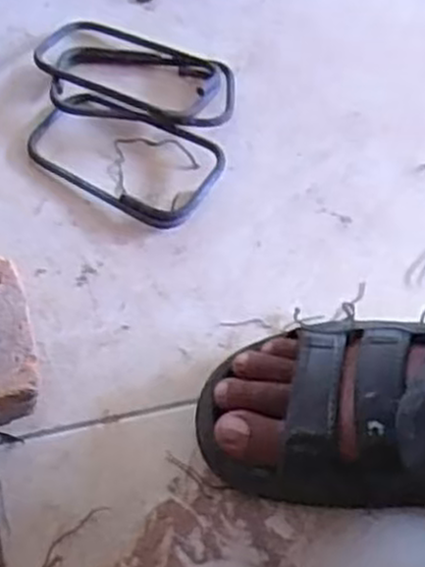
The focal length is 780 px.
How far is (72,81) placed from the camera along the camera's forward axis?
23.84 inches

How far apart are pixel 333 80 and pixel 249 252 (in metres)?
0.180

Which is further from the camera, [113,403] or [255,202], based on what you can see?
[255,202]

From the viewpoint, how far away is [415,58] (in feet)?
2.218

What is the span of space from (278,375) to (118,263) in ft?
0.480

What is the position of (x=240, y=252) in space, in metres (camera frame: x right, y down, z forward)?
(0.019, -0.021, 0.563)

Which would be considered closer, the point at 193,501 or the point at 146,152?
the point at 193,501

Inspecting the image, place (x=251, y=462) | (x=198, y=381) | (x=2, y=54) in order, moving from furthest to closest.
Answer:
(x=2, y=54) → (x=198, y=381) → (x=251, y=462)

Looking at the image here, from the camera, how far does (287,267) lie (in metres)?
0.561

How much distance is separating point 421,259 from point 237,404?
0.193 metres

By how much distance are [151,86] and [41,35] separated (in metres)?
0.109

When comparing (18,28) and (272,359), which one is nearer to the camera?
(272,359)

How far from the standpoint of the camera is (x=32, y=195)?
0.571 meters

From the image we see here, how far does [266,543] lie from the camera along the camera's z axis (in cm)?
45.5

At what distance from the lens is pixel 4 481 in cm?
45.6

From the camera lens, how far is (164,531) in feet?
1.482

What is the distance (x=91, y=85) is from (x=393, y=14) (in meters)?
0.273

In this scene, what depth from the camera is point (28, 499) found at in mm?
452

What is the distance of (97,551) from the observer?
0.441 metres

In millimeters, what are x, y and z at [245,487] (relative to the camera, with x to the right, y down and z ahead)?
(20, 123, 466)

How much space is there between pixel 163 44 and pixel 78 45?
0.068 meters

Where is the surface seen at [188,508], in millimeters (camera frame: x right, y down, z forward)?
(-14, 136, 461)

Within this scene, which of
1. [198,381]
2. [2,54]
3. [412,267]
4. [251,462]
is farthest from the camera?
[2,54]
